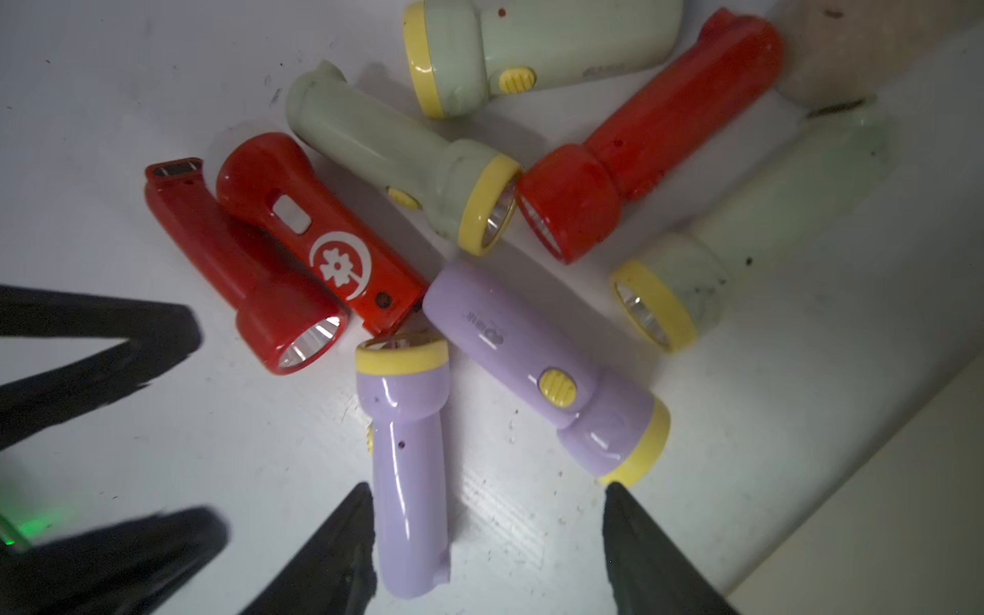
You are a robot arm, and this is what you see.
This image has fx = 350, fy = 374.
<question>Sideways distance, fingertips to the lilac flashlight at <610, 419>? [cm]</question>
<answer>Right 5.0cm</answer>
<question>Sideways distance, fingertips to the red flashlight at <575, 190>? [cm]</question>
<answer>Right 3.4cm</answer>
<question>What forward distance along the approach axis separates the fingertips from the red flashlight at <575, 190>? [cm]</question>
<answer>About 8.4cm</answer>
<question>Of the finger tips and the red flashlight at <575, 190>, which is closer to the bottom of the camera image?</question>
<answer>The finger tips</answer>
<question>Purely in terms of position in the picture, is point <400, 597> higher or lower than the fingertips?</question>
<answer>Lower</answer>
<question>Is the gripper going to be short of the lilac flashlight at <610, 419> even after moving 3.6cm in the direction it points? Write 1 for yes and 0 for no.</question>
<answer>1</answer>
